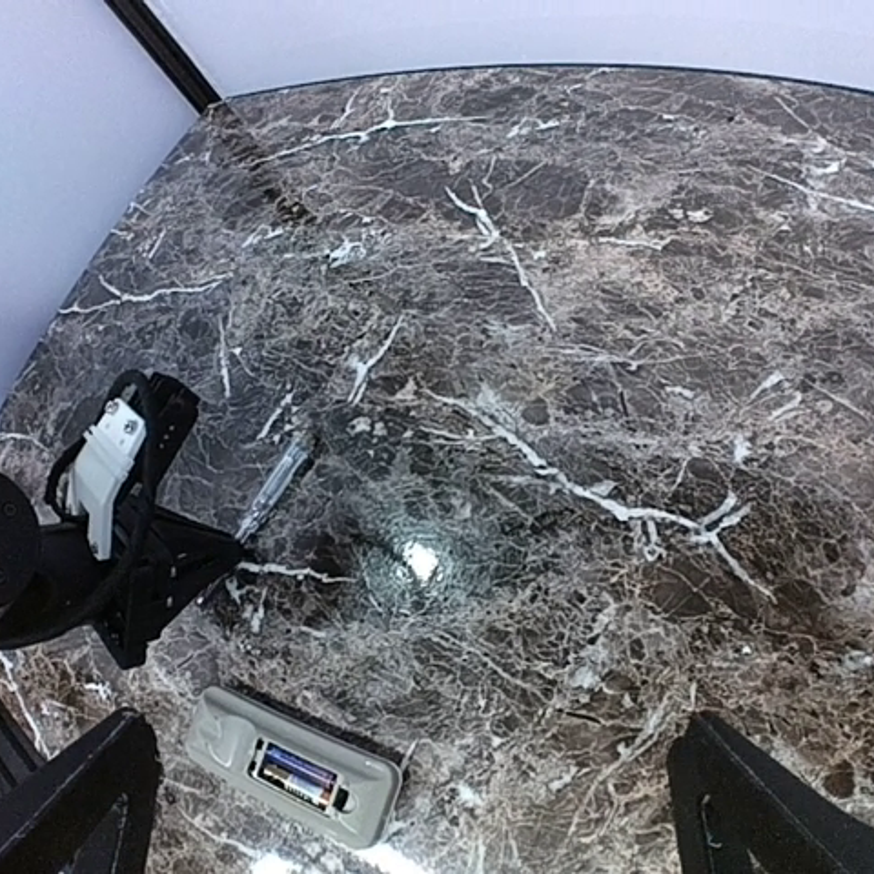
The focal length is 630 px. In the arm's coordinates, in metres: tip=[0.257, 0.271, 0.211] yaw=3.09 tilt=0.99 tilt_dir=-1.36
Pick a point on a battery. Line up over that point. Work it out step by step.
Battery: at (297, 778)
Spot straight below the gripper: (583, 743)
Error right in the picture ≈ -0.142 m
Error up in the picture ≈ -0.015 m
Picture right, in the arm's axes = (cos(yaw), sin(yaw)) = (cos(3.09), sin(3.09)) = (-0.999, 0.052)
Picture up, in the arm's axes = (-sin(yaw), cos(yaw)) = (-0.052, -0.999)
Move = error right · picture right + error up · picture up = -0.142 · (-0.999, 0.052) + (-0.015) · (-0.052, -0.999) = (0.143, 0.008) m
Goal = tip + move = (0.257, 0.271) + (0.143, 0.008) = (0.400, 0.279) m
Distance to move = √(0.143² + 0.008²) = 0.143 m
Lined up to begin with (within 0.02 m)? 0.143 ≥ 0.02, so no
